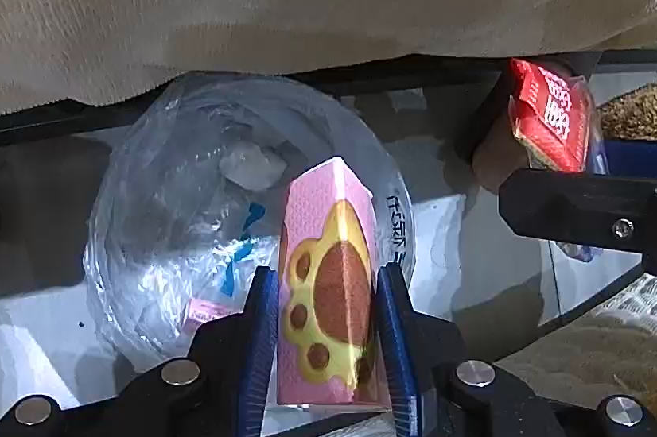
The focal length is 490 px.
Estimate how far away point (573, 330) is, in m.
0.475
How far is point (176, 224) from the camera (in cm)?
43.8
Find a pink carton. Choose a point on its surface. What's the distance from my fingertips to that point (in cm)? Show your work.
Where the fingertips would meet: pixel (330, 289), depth ~ 13.1 cm
Pink carton: pixel (326, 353), depth ~ 9.9 cm
Forward = object depth - fingertip depth = 9.9 - 13.1 = -3.2 cm
Right of the fingertips ~ -0.1 cm
Down from the fingertips ~ 0.6 cm
Straight-line distance = sqrt(forward**2 + right**2 + down**2) = sqrt((-3.2)**2 + (-0.1)**2 + 0.6**2) = 3.3 cm
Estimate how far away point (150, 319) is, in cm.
40.4
